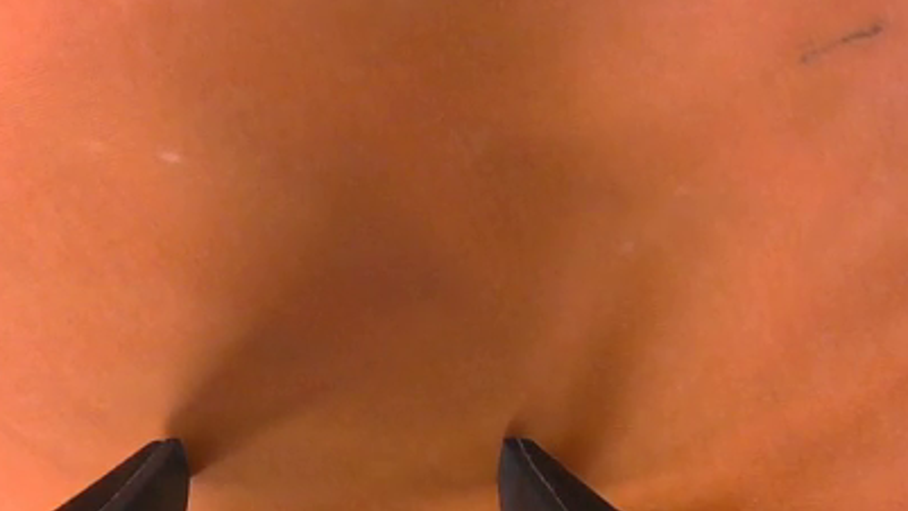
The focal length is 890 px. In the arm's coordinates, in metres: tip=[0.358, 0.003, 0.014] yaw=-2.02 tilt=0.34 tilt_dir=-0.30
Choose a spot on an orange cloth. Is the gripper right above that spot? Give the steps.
Orange cloth: pixel (327, 141)
Going straight down, the gripper lands at: (339, 460)
Error right in the image ≈ 0.001 m
Error up in the image ≈ 0.056 m
Image right, in the arm's axes = (cos(yaw), sin(yaw)) = (cos(-2.02), sin(-2.02)) = (-0.434, -0.901)
Image up, in the arm's axes = (-sin(yaw), cos(yaw)) = (0.901, -0.434)
Move = error right * image right + error up * image up = 0.001 * (-0.434, -0.901) + 0.056 * (0.901, -0.434) = (0.050, -0.025) m
New position = tip + move = (0.358, 0.003) + (0.050, -0.025) = (0.408, -0.022) m
Length of the move = sqrt(0.050^2 + (-0.025)^2) = 0.056 m
Lined up (within 0.02 m)? 0.056 >= 0.02, so no
